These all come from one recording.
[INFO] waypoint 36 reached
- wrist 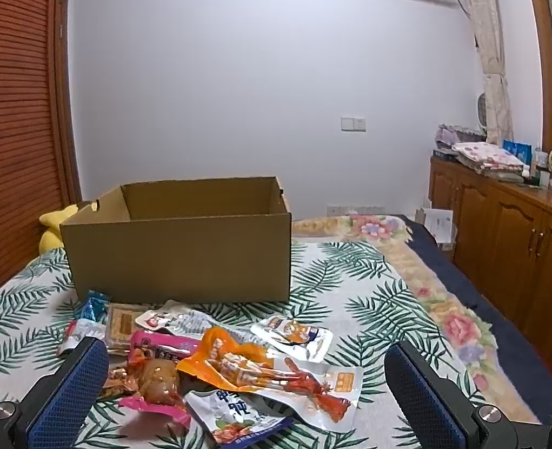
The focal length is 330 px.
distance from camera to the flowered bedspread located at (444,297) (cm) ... 90
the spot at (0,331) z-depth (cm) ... 33
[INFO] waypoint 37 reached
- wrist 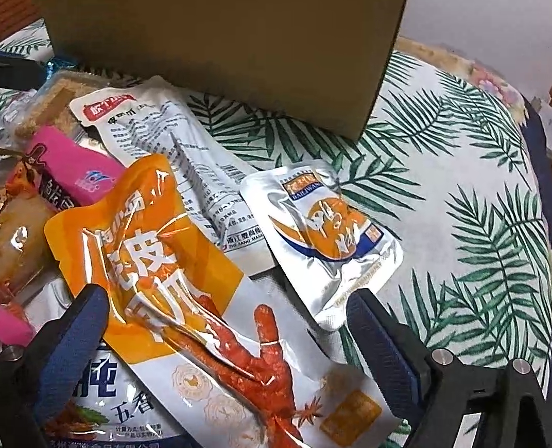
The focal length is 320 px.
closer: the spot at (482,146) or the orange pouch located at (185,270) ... orange pouch located at (185,270)
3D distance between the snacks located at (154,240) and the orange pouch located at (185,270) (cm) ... 2
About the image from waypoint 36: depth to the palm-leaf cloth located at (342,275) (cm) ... 51
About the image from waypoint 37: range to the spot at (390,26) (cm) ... 14
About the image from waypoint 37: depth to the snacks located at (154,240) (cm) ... 12
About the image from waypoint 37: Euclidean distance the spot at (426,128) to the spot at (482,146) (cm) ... 6
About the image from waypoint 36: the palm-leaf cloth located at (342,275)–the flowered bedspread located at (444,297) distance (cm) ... 59
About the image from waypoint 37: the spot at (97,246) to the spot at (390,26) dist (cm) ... 18
